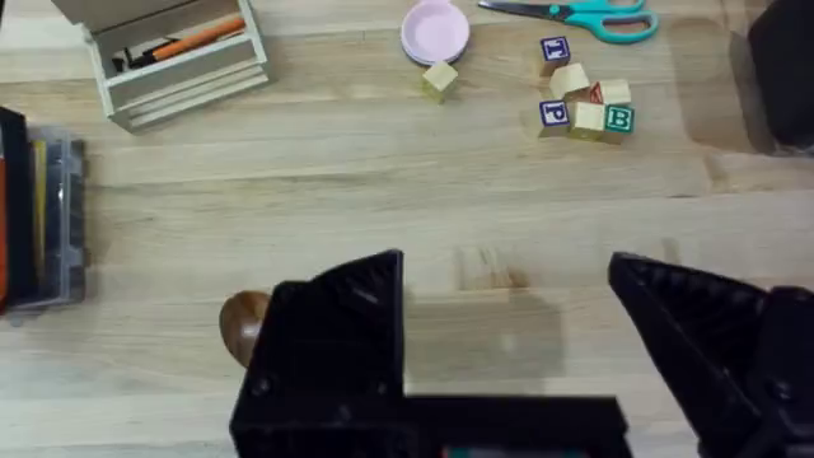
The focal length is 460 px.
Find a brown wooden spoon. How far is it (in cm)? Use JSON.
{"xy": [244, 309], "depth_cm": 47.3}
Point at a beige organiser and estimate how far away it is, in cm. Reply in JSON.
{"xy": [150, 93], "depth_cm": 55.0}
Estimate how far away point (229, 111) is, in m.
0.552
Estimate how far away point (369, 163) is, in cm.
52.8
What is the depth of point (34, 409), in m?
0.480
